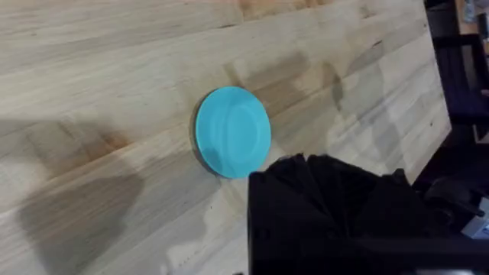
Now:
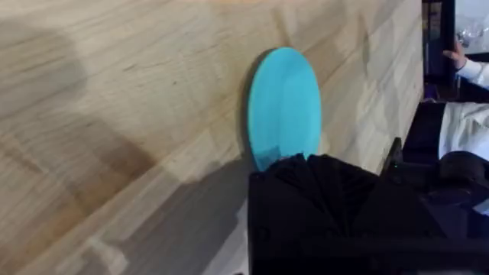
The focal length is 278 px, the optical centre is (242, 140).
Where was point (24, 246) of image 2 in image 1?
[61, 166]
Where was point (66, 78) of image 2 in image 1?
[88, 98]
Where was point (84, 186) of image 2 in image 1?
[90, 147]
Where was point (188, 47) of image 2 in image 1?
[156, 86]
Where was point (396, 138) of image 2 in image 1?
[397, 169]
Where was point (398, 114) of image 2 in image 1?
[401, 148]
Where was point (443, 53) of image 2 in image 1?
[482, 92]
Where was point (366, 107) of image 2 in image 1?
[341, 135]
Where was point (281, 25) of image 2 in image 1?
[232, 73]
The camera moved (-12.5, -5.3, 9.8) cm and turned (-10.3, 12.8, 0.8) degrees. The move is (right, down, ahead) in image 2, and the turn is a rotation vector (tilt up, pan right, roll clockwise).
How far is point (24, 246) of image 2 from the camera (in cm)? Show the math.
In image 1: (61, 166)
Lens distortion: small
Without the rotation = (61, 166) rotated by (10.3, -12.8, -0.8) degrees = (-44, 119)
Shift in y = 119 - 246 = -127 px
Pixels from centre = 119 - 140 = -21 px
Depth = (focal length * move down - pixels from centre * move ahead) / shift = (278 * (-5.3) - (-21) * 9.8) / (-127) = (-1473.4 - (-205.8)) / (-127) = -1267.6 / (-127) = 10.0 cm
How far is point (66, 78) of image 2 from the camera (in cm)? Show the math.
In image 1: (88, 98)
Lens distortion: small
Without the rotation = (88, 98) rotated by (10.3, -12.8, -0.8) degrees = (-19, 35)
Shift in x = -19 - 66 = -85 px
Pixels from centre = -19 - 242 = -261 px
Depth = (focal length * move right - pixels from centre * move ahead) / shift = (278 * (-12.5) - (-261) * 9.8) / (-85) = (-3475 - (-2557.8)) / (-85) = -917.2 / (-85) = 10.8 cm
